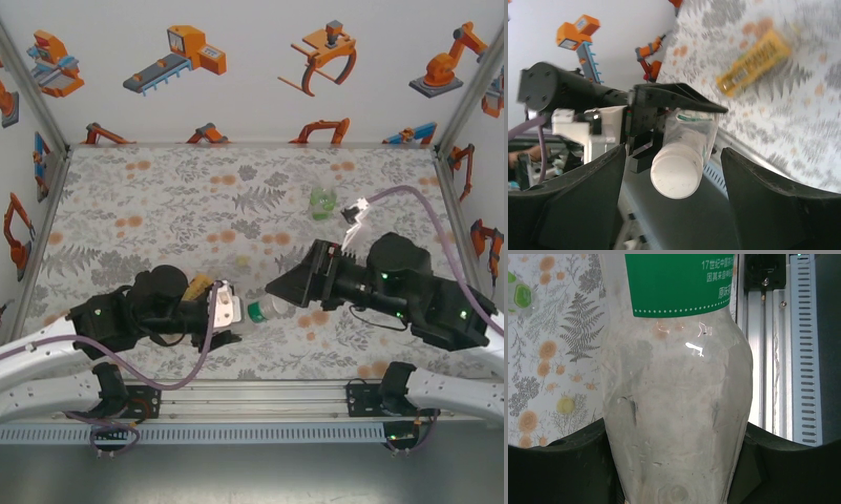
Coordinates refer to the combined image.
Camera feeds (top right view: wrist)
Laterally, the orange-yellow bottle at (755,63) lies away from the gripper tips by sixteen centimetres to the right.
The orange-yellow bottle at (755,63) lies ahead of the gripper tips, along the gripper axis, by twenty-eight centimetres.
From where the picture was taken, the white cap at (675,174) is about sixteen centimetres away.
